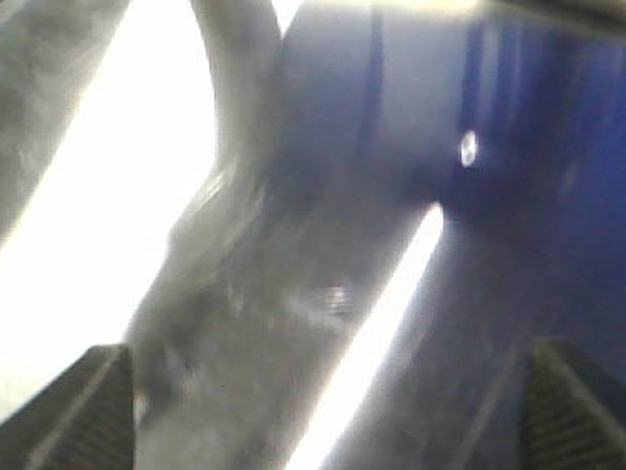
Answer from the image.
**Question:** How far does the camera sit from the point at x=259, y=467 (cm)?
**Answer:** 37.4 centimetres or so.

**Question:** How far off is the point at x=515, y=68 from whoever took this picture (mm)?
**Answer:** 508 millimetres or so.

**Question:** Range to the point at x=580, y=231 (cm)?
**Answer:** 43.3 centimetres.

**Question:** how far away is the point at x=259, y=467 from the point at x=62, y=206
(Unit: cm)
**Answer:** Close to 20.0 centimetres.

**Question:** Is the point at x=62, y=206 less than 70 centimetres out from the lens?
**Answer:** yes

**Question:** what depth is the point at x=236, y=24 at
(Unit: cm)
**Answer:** I'd say 56.3 centimetres.

